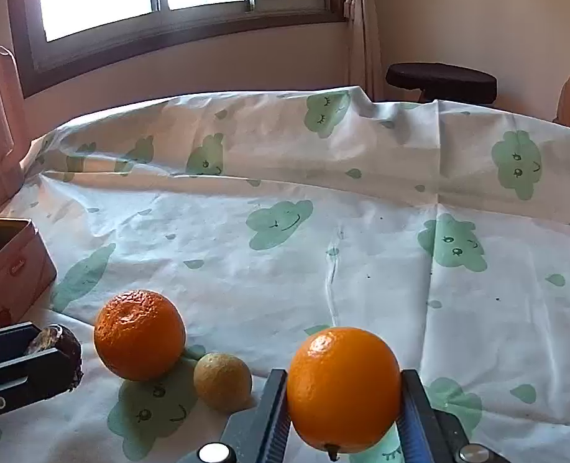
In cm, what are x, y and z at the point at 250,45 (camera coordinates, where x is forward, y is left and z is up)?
(164.1, 18.3, 87.3)

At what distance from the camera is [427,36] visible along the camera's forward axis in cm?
205.6

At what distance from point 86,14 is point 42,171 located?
1.06 metres

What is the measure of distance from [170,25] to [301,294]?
1.53 meters

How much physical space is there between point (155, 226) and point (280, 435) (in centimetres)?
23.9

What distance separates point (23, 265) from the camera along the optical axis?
22.9cm

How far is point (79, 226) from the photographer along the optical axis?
1.036 ft

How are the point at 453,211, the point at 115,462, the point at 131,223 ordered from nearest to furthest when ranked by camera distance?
the point at 115,462
the point at 453,211
the point at 131,223

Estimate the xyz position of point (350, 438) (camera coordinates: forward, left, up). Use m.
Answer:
(0.091, -0.017, -0.056)

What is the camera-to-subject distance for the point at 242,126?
0.37 meters

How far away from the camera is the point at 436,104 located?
0.33 m

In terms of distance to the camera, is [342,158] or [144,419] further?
[342,158]

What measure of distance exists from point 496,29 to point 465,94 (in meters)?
0.61

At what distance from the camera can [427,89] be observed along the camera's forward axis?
5.815 feet

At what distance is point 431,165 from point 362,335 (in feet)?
0.74

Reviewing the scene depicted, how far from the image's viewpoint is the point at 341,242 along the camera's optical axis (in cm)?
25.0

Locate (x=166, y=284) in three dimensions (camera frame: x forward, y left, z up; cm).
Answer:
(23.2, 7.5, -3.1)

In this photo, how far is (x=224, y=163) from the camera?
363 millimetres

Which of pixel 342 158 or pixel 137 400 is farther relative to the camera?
pixel 342 158

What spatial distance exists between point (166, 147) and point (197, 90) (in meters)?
1.25

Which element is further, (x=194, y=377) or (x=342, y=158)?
(x=342, y=158)

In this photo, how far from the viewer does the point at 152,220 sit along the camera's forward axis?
0.30 m

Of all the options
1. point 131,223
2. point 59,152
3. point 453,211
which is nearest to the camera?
point 453,211
